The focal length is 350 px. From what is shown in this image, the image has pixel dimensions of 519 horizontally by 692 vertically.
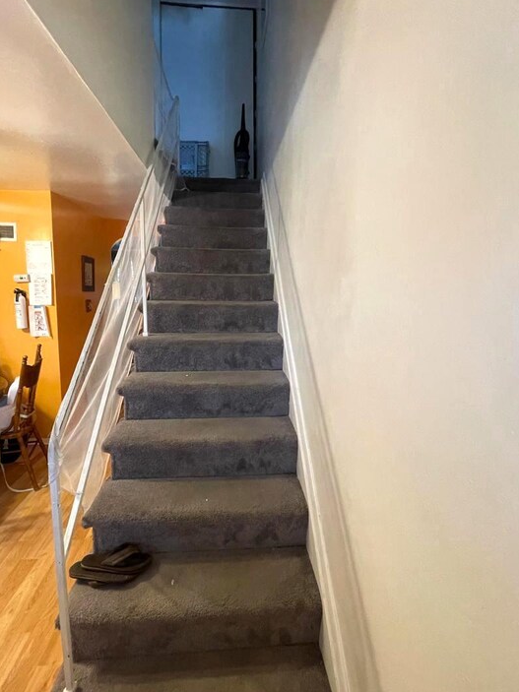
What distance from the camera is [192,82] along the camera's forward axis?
164 inches

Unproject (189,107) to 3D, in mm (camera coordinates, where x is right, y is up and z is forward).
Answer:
(-901, 3065, 4236)

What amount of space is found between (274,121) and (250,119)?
1750mm

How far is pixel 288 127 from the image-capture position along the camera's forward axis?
2144 mm

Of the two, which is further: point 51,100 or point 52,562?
point 52,562

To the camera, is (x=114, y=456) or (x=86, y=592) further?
(x=114, y=456)

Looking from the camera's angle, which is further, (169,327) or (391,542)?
(169,327)

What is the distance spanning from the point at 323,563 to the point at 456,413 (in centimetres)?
99

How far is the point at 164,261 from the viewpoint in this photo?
2.54 m

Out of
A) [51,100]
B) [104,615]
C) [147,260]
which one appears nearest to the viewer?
[104,615]

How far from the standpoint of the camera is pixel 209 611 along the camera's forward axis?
1.25 m

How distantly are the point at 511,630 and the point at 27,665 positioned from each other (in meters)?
1.85

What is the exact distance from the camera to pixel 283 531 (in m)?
1.48

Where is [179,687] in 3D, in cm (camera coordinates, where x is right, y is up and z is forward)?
(-26, -111, 120)

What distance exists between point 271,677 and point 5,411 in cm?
268

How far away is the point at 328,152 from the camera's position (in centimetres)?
125

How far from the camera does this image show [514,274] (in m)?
0.46

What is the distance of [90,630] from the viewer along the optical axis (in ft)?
3.98

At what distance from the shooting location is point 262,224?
3088 mm

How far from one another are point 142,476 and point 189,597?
537mm

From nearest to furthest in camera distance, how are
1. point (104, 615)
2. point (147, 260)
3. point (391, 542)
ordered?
point (391, 542), point (104, 615), point (147, 260)

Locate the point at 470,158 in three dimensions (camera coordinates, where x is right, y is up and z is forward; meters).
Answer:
(0.33, 0.29, 0.53)

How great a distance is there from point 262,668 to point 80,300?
3400mm
